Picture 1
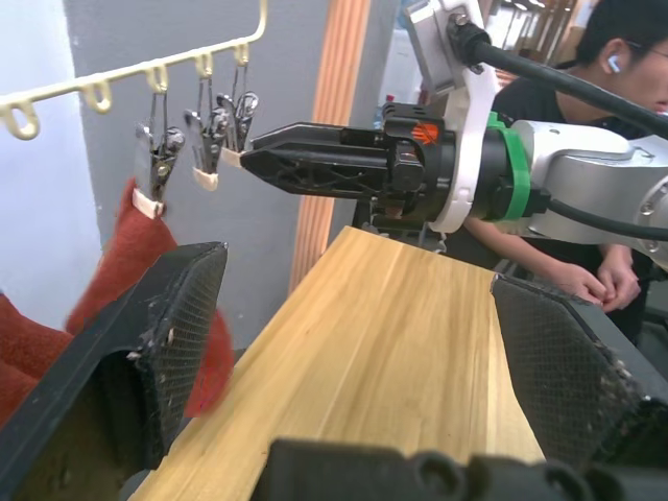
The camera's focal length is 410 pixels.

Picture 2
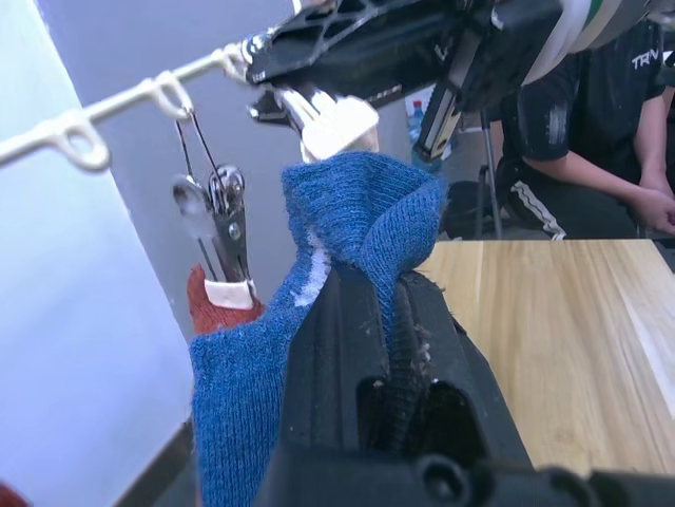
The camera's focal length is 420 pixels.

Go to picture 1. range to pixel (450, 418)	36.4cm
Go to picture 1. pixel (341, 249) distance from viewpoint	56.2cm
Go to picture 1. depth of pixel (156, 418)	6.6cm
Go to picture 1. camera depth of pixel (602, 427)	6.6cm
